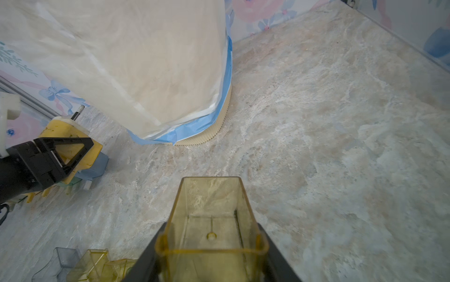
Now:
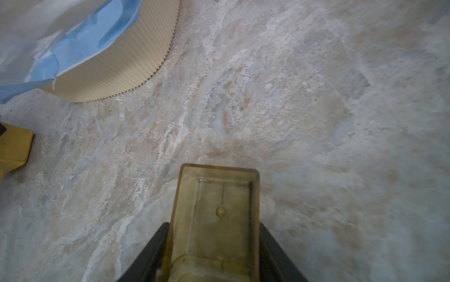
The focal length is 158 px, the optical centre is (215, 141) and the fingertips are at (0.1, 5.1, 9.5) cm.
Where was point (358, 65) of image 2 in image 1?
[313, 162]
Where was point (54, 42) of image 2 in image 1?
[178, 126]
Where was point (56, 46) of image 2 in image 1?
[177, 128]
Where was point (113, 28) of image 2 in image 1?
[204, 125]
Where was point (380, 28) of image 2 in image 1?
[326, 146]
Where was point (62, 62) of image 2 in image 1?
[178, 135]
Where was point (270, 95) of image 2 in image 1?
[272, 166]
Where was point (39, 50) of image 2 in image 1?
[171, 128]
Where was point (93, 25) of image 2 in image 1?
[196, 122]
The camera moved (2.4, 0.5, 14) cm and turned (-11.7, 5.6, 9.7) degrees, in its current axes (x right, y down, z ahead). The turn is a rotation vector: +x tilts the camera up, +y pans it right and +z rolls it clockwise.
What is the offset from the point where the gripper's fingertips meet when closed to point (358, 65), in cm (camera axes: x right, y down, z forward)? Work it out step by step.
Same point in image 1: (313, 162)
Lens distortion: small
Without the rotation = (313, 162) rotated by (11.7, -5.6, -9.7) degrees = (292, 115)
Parallax in x = 292 − 358 = -66 px
Pixels from centre = 292 − 215 = 77 px
Depth = (focal length × move right − pixels from centre × move ahead) / parallax = (158 × 2.4 − 77 × 14) / (-66) = (379.2 − 1078) / (-66) = -698.8 / (-66) = 10.6 cm
Right of the camera ≈ 9.7 cm
Down from the camera ≈ -4.7 cm
From the fingertips = (right, down, depth) − fingertips = (9.7, -4.7, 10.6) − (0.1, 5.1, 9.5) = (9.6, -9.8, 1.1) cm
Is that point where the fingertips would close? no
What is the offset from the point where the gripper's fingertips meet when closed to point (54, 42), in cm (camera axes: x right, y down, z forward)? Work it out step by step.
Same point in image 1: (178, 126)
Lens distortion: small
Without the rotation = (178, 126) rotated by (11.7, -5.6, -9.7) degrees = (155, 100)
Parallax in x = 155 − 54 = 101 px
Pixels from centre = 155 − 215 = -60 px
Depth = (focal length × move right − pixels from centre × move ahead) / parallax = (158 × 2.4 − (-60) × 14) / 101 = (379.2 − (-840)) / 101 = 1219.2 / 101 = 12.1 cm
Right of the camera ≈ -12.3 cm
Down from the camera ≈ -7.1 cm
From the fingertips = (right, down, depth) − fingertips = (-12.3, -7.1, 12.1) − (0.1, 5.1, 9.5) = (-12.4, -12.2, 2.6) cm
Is that point where the fingertips would close? no
